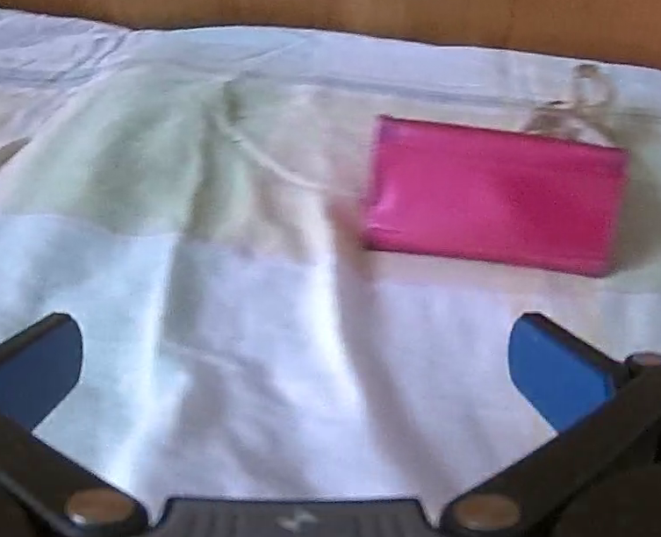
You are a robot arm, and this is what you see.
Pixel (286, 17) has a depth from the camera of 43.8 centimetres.
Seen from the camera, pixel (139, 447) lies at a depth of 17.9 centimetres.
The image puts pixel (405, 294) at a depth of 24.3 centimetres.
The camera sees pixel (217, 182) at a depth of 28.9 centimetres.
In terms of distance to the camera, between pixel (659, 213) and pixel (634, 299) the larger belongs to pixel (659, 213).
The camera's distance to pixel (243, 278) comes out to 24.3 centimetres.
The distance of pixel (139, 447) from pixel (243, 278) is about 8.3 centimetres.
